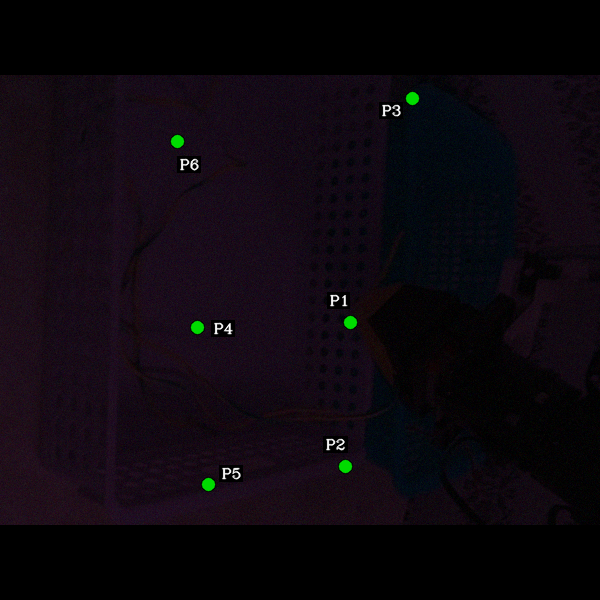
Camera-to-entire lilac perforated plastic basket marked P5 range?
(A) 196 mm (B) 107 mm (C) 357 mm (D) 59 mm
C
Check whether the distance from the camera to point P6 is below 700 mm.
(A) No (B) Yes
B
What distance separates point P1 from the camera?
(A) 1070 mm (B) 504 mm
B
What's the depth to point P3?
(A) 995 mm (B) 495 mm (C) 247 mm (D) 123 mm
B
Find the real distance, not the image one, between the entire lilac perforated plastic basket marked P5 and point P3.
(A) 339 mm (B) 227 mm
A
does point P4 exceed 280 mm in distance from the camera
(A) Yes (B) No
A
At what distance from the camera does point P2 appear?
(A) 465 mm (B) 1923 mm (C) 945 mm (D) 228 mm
A
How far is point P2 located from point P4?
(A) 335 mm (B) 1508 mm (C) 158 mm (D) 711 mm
C
